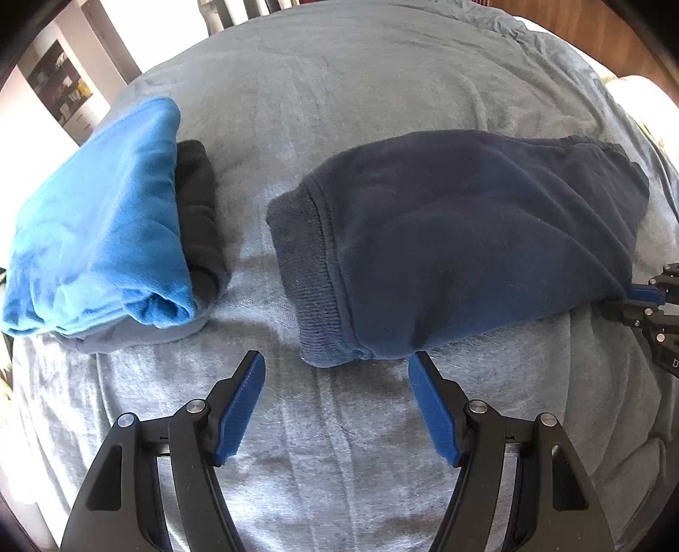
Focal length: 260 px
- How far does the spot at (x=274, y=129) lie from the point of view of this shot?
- approximately 223mm
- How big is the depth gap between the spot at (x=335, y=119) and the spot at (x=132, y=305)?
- approximately 116mm
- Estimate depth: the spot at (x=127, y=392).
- approximately 151mm
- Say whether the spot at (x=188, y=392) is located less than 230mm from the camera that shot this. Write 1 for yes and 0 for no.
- 1
